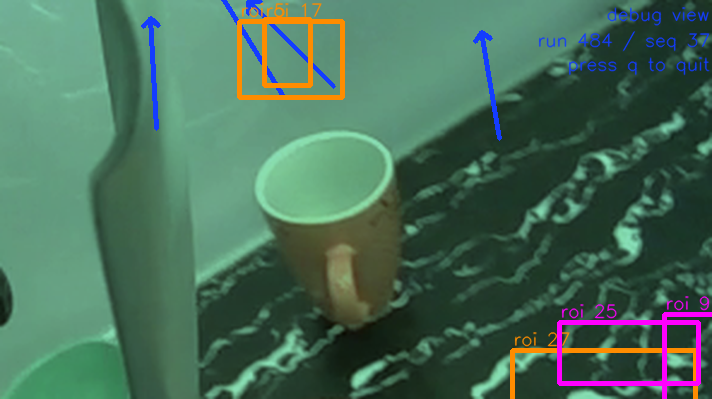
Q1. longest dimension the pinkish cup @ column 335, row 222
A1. 4.7 inches

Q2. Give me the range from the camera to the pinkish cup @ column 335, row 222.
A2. 23.0 inches

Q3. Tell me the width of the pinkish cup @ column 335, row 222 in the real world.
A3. 3.0 inches

